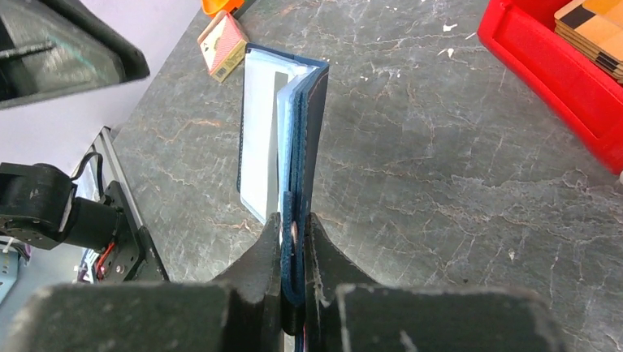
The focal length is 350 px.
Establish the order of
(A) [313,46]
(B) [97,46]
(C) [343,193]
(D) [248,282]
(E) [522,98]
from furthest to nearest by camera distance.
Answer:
(A) [313,46]
(C) [343,193]
(E) [522,98]
(B) [97,46]
(D) [248,282]

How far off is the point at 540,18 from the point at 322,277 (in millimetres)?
229

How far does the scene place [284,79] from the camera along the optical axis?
175 mm

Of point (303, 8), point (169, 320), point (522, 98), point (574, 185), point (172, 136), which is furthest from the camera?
point (172, 136)

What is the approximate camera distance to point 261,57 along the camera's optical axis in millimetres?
194

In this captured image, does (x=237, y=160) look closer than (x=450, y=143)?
No

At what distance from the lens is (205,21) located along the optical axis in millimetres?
588

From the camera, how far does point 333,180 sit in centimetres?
29.5

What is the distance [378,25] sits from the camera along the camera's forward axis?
13.12 inches

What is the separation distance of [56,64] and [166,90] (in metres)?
0.442

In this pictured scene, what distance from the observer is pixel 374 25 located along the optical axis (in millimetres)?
337

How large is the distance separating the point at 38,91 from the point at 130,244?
1.022 feet

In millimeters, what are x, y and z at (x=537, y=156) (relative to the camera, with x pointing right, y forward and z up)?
(133, 211, 11)

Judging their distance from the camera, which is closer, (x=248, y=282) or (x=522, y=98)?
(x=248, y=282)

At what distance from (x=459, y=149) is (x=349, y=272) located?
0.605ft

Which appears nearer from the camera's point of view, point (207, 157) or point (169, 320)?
point (169, 320)

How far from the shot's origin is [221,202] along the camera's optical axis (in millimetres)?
375

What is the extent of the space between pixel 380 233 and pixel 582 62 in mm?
148

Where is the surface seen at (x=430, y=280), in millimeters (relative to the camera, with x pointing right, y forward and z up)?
(74, 219, -65)

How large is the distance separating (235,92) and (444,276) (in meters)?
0.333

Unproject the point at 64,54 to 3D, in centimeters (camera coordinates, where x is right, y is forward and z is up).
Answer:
(-11.7, 16.2, 5.8)

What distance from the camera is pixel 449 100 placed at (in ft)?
0.850

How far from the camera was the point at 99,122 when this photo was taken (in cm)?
69.6
